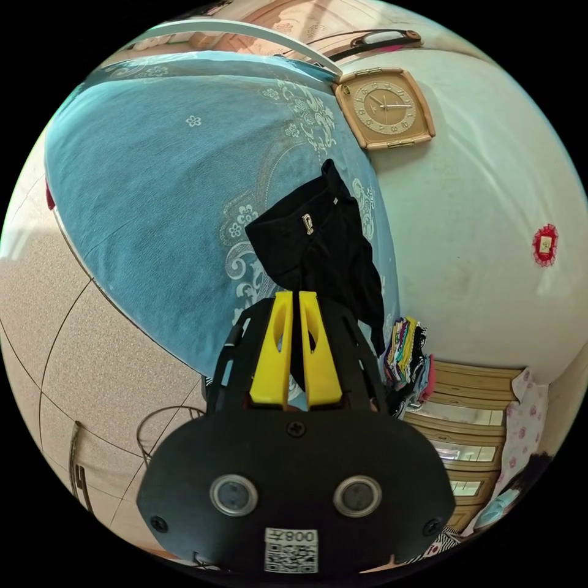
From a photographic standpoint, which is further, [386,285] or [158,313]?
[386,285]

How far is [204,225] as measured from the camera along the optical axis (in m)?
0.199

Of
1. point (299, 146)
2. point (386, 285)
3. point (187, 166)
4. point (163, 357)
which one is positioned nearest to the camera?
point (187, 166)

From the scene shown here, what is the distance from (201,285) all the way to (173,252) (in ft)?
0.188

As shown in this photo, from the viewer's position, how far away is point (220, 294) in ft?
0.750

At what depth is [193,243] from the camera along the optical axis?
7.54 inches

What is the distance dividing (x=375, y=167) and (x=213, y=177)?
93.6cm

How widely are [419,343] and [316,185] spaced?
123.3cm

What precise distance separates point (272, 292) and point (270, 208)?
151 millimetres

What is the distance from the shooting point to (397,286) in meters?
1.179

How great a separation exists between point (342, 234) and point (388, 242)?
2.050 ft

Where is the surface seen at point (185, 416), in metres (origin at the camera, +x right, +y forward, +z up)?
(-0.614, 0.710, -0.659)

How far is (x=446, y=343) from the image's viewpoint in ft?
4.268

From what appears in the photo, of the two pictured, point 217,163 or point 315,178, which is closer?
point 217,163

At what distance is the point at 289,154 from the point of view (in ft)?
0.978

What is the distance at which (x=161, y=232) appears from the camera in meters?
0.159

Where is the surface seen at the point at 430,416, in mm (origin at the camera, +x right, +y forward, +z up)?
(1445, 1228, -1258)

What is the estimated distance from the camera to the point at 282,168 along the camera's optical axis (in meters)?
0.290

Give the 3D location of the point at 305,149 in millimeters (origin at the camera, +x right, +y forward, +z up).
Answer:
(27, 335, 376)

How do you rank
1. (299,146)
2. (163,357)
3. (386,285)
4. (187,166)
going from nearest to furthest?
(187,166)
(299,146)
(163,357)
(386,285)

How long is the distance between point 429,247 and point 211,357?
4.043 feet

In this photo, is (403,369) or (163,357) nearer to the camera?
(163,357)

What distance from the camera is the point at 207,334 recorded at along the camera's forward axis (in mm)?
219
